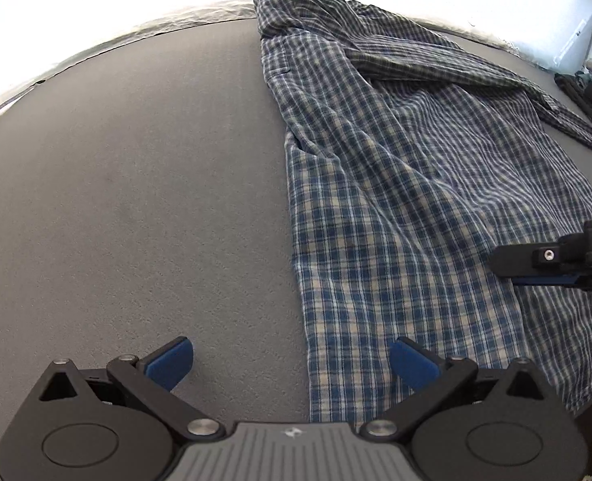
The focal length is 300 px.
**Question:** What's the depth of point (329, 273) in this frame?
A. 165 mm
B. 57 mm
C. 97 mm
D. 33 mm
**Answer:** A.

**Question:** Which of these two is further from the camera: point (235, 146), point (457, 383)?
A. point (235, 146)
B. point (457, 383)
**Answer:** A.

**Question:** How far into the scene is point (75, 196), counting from the camera?
A. 109 mm
B. 206 mm
**Answer:** B.

**Question:** How far from the camera would you say point (413, 409) is?
A. 113 mm
B. 203 mm
C. 63 mm
**Answer:** C.

**Question:** For this image, is point (476, 322) less than 70 mm away from the camera?
A. Yes
B. No
**Answer:** B.

**Question:** How far does point (538, 323) lie from the point of view of this shot?
A. 145 mm
B. 270 mm
**Answer:** A.

**Question:** Give the 3D distance separating point (457, 383) and point (413, 409).
A. 40 mm
B. 20 mm
**Answer:** B.

